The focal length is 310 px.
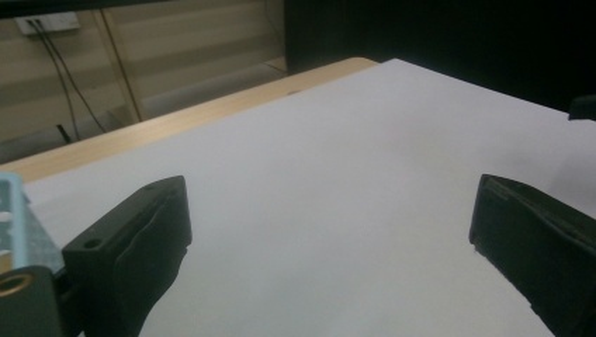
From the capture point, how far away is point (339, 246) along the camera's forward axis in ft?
0.892

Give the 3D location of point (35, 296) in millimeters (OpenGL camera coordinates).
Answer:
(-45, -22, -52)

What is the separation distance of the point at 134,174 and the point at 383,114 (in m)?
0.343

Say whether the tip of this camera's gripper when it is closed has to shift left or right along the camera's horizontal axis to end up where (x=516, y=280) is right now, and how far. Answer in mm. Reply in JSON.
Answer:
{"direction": "right", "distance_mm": 45}

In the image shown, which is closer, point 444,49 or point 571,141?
point 571,141

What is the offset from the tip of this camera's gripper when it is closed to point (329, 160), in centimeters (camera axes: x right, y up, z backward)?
(2.8, 1.7, -25.4)

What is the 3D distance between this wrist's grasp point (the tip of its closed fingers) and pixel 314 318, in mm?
149

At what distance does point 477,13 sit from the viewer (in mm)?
841

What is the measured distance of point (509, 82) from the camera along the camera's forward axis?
82.3cm

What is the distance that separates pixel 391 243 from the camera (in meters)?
0.274

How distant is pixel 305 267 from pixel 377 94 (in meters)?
0.350

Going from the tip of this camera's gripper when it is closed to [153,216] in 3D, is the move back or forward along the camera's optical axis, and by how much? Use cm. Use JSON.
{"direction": "back", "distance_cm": 4.0}

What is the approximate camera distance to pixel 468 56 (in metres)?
0.903

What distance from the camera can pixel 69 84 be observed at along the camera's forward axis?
1.164 metres

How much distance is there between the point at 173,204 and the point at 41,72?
139.4 cm

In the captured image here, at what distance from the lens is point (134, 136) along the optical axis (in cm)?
43.8

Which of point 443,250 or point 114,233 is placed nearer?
point 114,233

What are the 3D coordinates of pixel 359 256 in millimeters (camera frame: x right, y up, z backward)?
(52, -76, -263)

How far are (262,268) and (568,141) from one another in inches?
17.32

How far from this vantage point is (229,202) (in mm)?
310

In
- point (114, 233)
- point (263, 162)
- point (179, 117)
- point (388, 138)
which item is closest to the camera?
point (114, 233)

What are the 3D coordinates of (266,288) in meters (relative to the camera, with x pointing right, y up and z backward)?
(-0.025, -0.094, -0.239)

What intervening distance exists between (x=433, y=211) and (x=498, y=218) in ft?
0.793

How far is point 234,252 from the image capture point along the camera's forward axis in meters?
0.265

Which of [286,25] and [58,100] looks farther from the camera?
[286,25]

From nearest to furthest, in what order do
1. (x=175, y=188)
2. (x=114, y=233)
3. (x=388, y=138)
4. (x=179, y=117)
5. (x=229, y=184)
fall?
(x=114, y=233) → (x=175, y=188) → (x=229, y=184) → (x=388, y=138) → (x=179, y=117)

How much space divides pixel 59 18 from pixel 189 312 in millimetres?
1301
